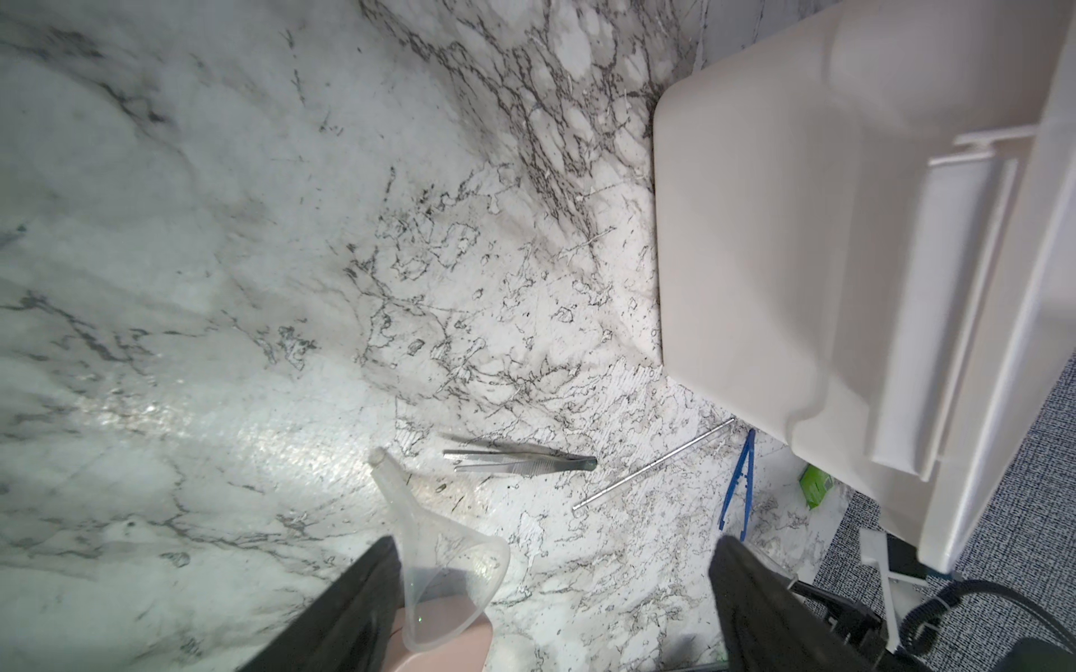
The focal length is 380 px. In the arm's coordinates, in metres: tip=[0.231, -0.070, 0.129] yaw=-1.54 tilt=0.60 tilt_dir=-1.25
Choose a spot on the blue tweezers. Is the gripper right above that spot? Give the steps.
Blue tweezers: at (748, 444)
Spot straight below the gripper: (416, 387)
Gap right in the image ~ 0.327 m
Gap up in the image ~ -0.136 m
Image right, in the arm's axes = (cos(yaw), sin(yaw)) = (cos(-1.54), sin(-1.54)) = (0.031, -1.000)
Image up, in the arm's axes = (-sin(yaw), cos(yaw)) = (1.000, 0.031)
Move = gap right * image right + gap up * image up = 0.327 * (0.031, -1.000) + (-0.136) * (1.000, 0.031) = (-0.126, -0.331) m
Goal = tip + move = (0.231, -0.070) + (-0.126, -0.331) = (0.105, -0.401) m
Distance to move = sqrt((-0.126)**2 + (-0.331)**2) = 0.354 m
Lined up (within 0.02 m)? 0.354 >= 0.02, so no
